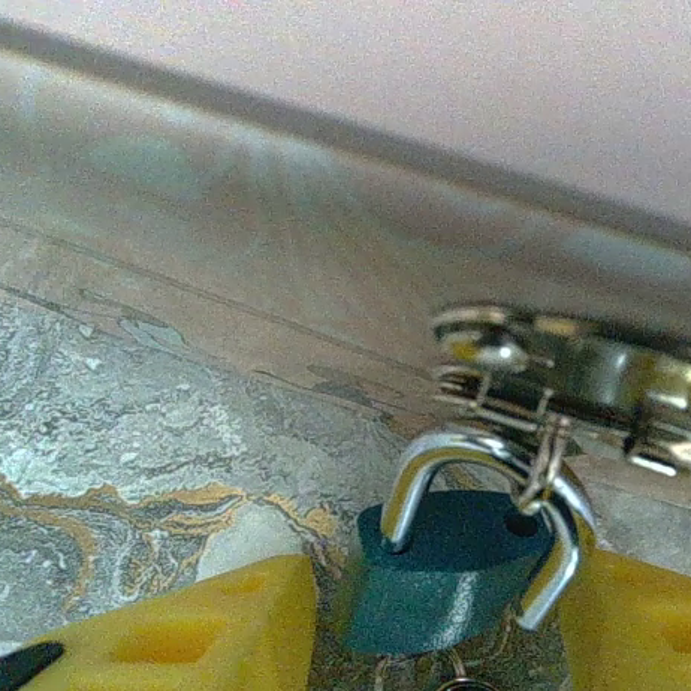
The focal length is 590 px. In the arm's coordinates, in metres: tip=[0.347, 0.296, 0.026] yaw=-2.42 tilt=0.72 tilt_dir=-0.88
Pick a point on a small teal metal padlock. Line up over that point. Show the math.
Small teal metal padlock: pixel (440, 579)
Where the gripper would land: (437, 580)
Gap right in the image ~ -0.001 m
Gap up in the image ~ 0.002 m
Image right, in the arm's axes = (cos(yaw), sin(yaw)) = (cos(-2.42), sin(-2.42)) = (-0.751, -0.661)
Image up, in the arm's axes = (-sin(yaw), cos(yaw)) = (0.661, -0.751)
Move = gap right * image right + gap up * image up = -0.001 * (-0.751, -0.661) + 0.002 * (0.661, -0.751) = (0.002, -0.001) m
New position = tip + move = (0.347, 0.296) + (0.002, -0.001) = (0.349, 0.295) m
Length of the move = sqrt(0.002**2 + (-0.001)**2) = 0.002 m
Lined up before moving (within 0.02 m)? 0.002 < 0.02, so yes
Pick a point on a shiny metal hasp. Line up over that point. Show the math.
Shiny metal hasp: pixel (610, 374)
Where the gripper would land: (437, 580)
Gap right in the image ~ 0.013 m
Gap up in the image ~ 0.019 m
Image right, in the arm's axes = (cos(yaw), sin(yaw)) = (cos(-2.42), sin(-2.42)) = (-0.751, -0.661)
Image up, in the arm's axes = (-sin(yaw), cos(yaw)) = (0.661, -0.751)
Move = gap right * image right + gap up * image up = 0.013 * (-0.751, -0.661) + 0.019 * (0.661, -0.751) = (0.003, -0.023) m
New position = tip + move = (0.347, 0.296) + (0.003, -0.023) = (0.350, 0.273) m
Length of the move = sqrt(0.003**2 + (-0.023)**2) = 0.023 m
Lined up before moving (within 0.02 m)? 0.023 >= 0.02, so no
